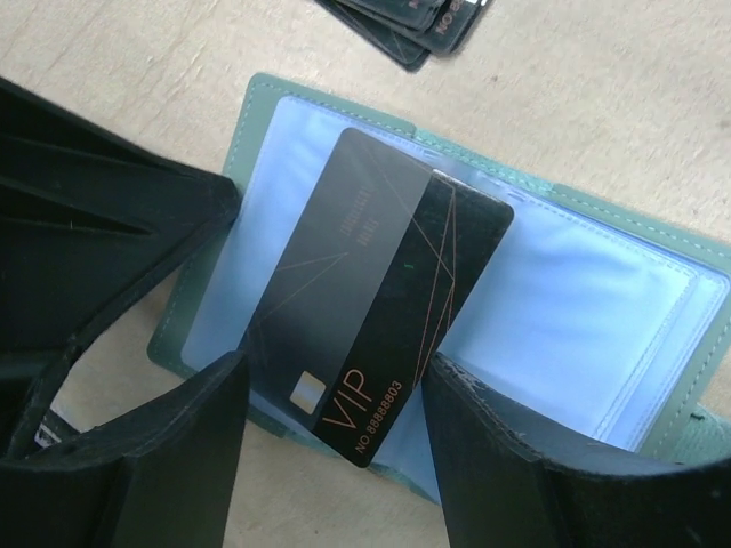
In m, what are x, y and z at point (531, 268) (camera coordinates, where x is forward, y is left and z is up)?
(0.145, -0.048, 0.001)

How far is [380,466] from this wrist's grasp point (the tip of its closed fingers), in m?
0.040

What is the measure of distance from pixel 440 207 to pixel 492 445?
0.074m

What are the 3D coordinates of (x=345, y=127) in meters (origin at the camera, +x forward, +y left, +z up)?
(0.150, 0.006, 0.044)

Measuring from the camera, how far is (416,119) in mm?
153

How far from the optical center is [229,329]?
6.44 inches

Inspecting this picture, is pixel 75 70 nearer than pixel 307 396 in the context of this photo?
No

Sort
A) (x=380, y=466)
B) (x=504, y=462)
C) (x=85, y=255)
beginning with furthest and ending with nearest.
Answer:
1. (x=380, y=466)
2. (x=85, y=255)
3. (x=504, y=462)

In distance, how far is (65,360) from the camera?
0.098 m

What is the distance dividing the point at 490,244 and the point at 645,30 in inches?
2.87

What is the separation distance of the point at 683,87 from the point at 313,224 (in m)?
0.109

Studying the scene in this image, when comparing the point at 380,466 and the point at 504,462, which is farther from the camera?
the point at 380,466

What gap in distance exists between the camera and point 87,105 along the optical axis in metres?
0.176

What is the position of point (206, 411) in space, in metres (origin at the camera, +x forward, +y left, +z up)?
(0.099, 0.032, -0.028)

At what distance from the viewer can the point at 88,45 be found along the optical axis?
0.175 metres

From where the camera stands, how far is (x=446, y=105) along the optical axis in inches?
5.95

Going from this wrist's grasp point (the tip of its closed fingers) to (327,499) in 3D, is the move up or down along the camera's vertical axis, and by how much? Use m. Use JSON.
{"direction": "down", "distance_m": 0.049}

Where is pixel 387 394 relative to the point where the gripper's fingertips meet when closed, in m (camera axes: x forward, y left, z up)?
(0.000, -0.016, -0.008)

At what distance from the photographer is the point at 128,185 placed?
12.9 cm

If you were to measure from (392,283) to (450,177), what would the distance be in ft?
0.112

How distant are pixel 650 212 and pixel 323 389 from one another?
0.351ft

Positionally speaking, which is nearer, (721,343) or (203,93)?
(721,343)

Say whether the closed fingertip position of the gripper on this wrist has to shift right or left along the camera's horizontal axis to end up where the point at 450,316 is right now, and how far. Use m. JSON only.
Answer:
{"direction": "right", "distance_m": 0.033}

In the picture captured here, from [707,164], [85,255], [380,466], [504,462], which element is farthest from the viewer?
[380,466]

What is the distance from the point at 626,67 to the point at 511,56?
0.031m

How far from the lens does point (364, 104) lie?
0.156 m

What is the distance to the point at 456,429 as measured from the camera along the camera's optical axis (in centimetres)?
10.7
